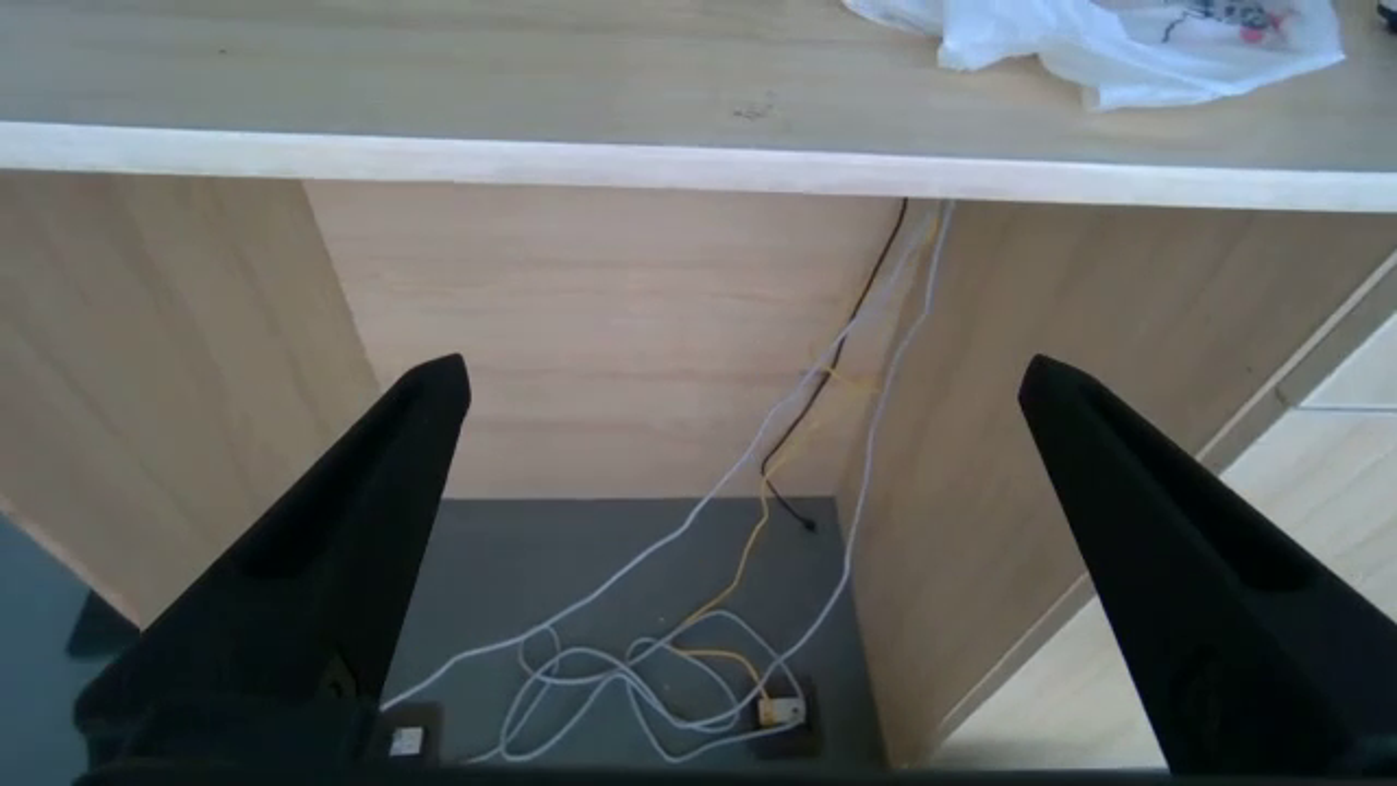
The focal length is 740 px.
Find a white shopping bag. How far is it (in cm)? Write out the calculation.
Pixel: (1151, 53)
Edge pixels: (939, 54), (1341, 54)
Apparent size = 1341 - 939 = 402 px
Real size ~ 17.1 cm
Depth = focal length * real size / apparent size = 740 * 17.1 / 402 = 31.5 cm
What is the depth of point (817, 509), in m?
1.277
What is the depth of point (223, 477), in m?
0.676
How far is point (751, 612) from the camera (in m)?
1.162
